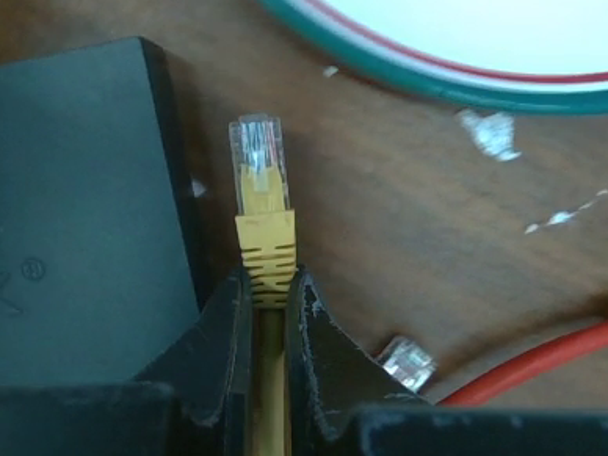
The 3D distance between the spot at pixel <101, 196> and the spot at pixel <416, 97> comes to 8 centimetres.
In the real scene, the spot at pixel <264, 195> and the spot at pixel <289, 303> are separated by 3 centimetres, point to point.
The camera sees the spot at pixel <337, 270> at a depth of 16 centimetres.
